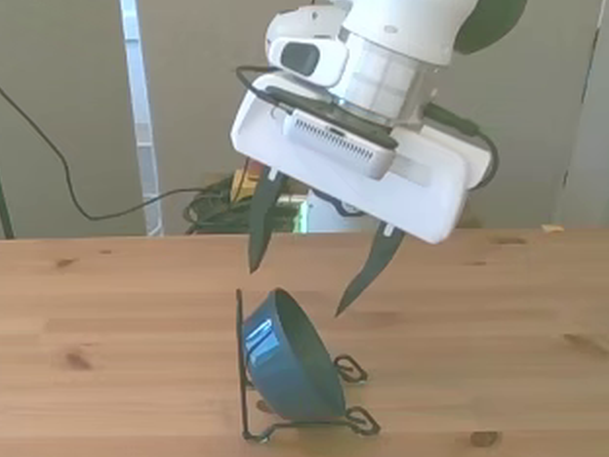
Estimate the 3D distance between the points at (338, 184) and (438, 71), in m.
0.114
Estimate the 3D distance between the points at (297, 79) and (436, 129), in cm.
11.3
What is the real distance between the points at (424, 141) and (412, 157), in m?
0.015
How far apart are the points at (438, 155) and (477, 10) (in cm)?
14.0
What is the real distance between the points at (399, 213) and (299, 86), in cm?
12.7
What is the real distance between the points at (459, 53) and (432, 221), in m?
0.177
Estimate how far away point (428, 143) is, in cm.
57.9
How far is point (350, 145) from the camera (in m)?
0.607
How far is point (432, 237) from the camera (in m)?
0.599
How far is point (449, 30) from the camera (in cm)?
55.0
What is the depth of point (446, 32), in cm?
54.9
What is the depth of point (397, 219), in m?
0.607
